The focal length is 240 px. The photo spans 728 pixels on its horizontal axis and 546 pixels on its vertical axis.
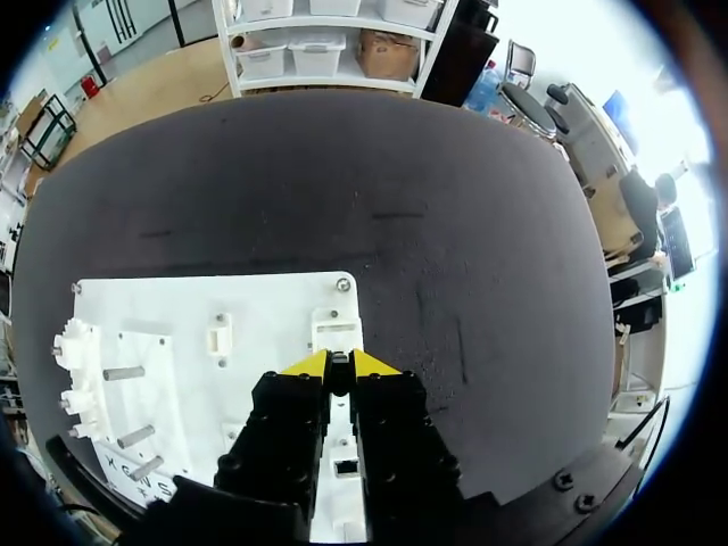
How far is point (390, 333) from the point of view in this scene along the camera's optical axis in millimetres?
166

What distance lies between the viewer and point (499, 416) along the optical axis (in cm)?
15.4

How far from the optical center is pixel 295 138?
0.666 ft

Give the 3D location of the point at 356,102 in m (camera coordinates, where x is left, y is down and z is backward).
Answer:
(-0.007, -0.186, -0.229)

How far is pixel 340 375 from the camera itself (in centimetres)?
9.7

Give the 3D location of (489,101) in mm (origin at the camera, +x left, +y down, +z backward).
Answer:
(-876, -1036, -1066)

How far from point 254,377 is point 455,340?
0.491 ft

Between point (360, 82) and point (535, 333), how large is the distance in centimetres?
139.9

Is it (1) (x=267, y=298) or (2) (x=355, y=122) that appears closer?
(1) (x=267, y=298)

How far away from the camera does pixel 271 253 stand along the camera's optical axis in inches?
6.70

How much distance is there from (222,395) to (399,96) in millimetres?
357

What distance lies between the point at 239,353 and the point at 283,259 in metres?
0.074

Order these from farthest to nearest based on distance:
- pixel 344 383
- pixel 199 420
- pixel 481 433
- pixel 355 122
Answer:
pixel 355 122
pixel 481 433
pixel 199 420
pixel 344 383

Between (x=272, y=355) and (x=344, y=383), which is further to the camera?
(x=272, y=355)

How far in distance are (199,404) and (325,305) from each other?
0.121m

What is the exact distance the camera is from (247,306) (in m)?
0.150

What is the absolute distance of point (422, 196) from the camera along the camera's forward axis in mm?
202

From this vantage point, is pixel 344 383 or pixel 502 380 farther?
pixel 502 380

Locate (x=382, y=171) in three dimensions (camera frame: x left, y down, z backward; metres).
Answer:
(-0.029, -0.085, -0.204)

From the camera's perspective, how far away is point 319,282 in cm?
16.1

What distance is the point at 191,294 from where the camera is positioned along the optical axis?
0.146 m

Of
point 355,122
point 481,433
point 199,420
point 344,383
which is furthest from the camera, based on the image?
point 355,122

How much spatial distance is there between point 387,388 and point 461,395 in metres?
0.122
